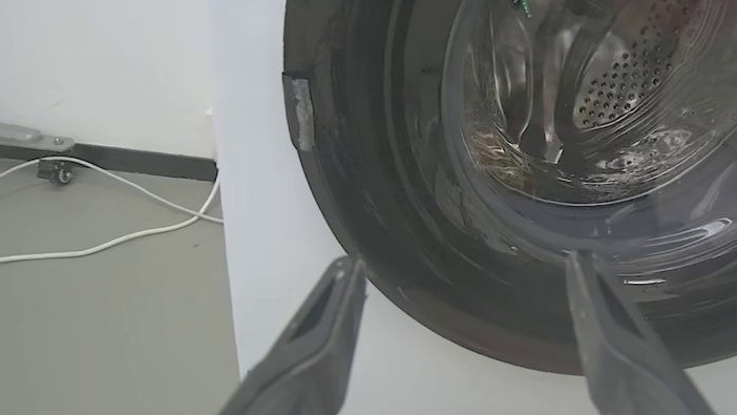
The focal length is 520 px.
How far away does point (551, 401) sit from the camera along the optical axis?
0.55m

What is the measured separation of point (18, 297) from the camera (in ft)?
2.93

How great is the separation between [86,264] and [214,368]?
1.134 feet

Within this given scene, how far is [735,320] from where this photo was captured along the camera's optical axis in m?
0.40

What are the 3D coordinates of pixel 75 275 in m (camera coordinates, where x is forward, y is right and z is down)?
(0.942, -0.471, 0.114)

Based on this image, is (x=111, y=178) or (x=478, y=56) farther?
(x=111, y=178)

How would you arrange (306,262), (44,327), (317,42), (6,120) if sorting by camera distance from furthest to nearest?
1. (6,120)
2. (44,327)
3. (306,262)
4. (317,42)

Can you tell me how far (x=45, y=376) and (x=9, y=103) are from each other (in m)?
0.66

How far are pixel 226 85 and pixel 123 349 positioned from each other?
56.4cm

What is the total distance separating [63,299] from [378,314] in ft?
2.03

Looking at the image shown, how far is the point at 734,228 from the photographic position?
39.1 cm

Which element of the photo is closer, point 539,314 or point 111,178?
point 539,314

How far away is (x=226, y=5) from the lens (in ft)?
1.18

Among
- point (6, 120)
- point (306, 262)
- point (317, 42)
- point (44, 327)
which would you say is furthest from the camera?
point (6, 120)

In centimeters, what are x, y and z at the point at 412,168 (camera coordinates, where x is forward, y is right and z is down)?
(39.0, 3.3, -2.9)

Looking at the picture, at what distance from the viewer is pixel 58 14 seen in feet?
3.47

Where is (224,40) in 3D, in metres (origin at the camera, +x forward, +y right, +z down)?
(0.371, -0.092, -0.109)

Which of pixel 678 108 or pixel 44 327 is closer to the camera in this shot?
pixel 678 108

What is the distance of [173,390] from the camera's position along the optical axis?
2.427ft

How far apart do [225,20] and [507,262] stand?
27.4 centimetres

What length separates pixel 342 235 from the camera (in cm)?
40.9

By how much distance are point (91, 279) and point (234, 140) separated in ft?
2.13

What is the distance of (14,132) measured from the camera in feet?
3.88
